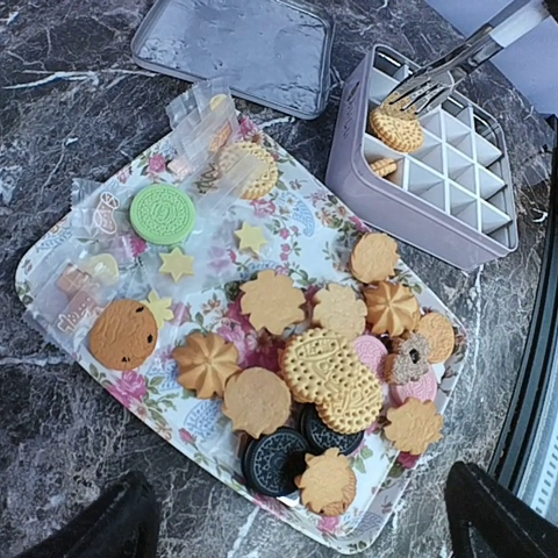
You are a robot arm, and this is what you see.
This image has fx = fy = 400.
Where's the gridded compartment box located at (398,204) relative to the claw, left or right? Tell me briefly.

That's right.

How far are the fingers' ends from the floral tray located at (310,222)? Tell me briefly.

The fingertips are 23.6 cm from the floral tray located at (310,222).

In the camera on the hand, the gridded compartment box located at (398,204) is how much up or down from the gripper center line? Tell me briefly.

Should be 2.0 cm up.

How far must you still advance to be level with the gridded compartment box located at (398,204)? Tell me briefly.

23.5 cm more.

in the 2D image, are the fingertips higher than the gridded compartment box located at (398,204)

No.

